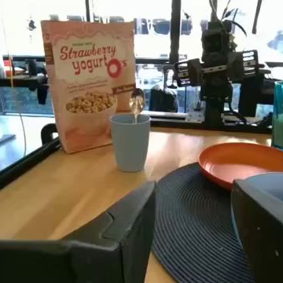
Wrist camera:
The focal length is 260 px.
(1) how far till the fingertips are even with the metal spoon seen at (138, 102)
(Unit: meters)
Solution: 0.408 meters.
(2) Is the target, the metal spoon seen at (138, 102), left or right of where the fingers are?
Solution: Left.
